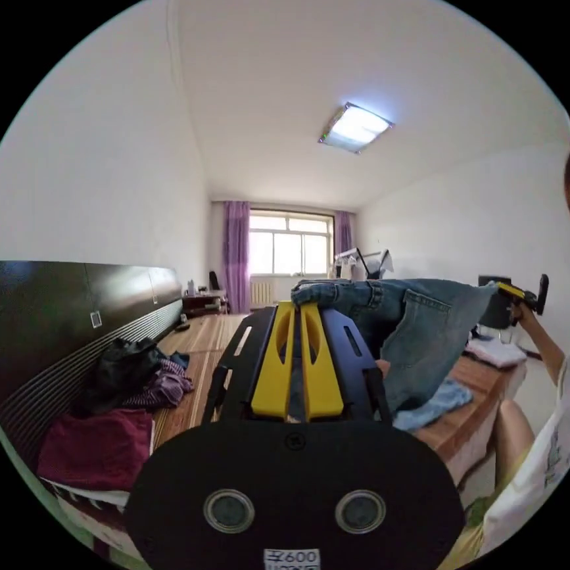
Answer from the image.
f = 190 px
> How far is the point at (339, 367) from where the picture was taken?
7 cm or so.
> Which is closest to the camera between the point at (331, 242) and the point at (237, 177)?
The point at (237, 177) sits closer.
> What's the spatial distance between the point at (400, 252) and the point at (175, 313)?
Best guess: 438 cm.
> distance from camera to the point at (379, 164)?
About 281 cm.
